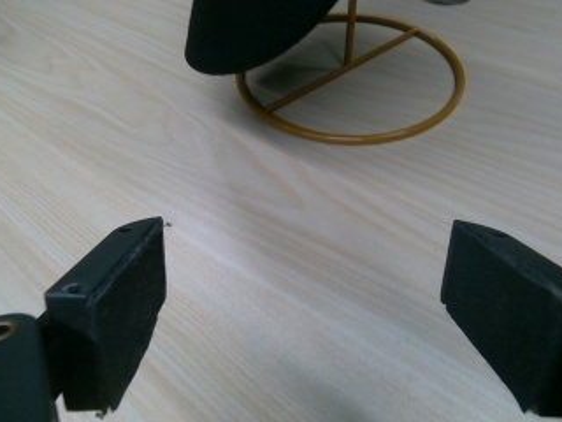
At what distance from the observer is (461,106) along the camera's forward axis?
25.1 centimetres

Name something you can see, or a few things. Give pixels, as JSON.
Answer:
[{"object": "gold wire stand", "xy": [352, 83]}]

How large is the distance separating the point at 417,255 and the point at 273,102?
0.137m

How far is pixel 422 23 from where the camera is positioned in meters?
0.319

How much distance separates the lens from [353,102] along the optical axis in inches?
10.05

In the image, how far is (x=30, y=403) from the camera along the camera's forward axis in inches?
1.76

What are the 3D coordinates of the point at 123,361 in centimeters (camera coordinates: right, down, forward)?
(-3.0, 2.9, 7.2)

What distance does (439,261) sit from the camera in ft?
0.595

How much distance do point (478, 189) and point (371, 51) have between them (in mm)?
142

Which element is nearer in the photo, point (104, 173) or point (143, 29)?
point (104, 173)

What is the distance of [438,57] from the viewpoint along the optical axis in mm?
285

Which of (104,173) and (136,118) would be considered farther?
(136,118)

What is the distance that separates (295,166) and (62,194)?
13.6 cm

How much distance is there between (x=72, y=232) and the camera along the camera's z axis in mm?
197

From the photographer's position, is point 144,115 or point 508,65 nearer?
point 144,115

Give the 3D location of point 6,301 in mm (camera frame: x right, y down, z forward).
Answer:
(-129, 42, 173)

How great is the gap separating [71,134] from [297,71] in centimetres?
16.4

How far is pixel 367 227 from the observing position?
0.194 m
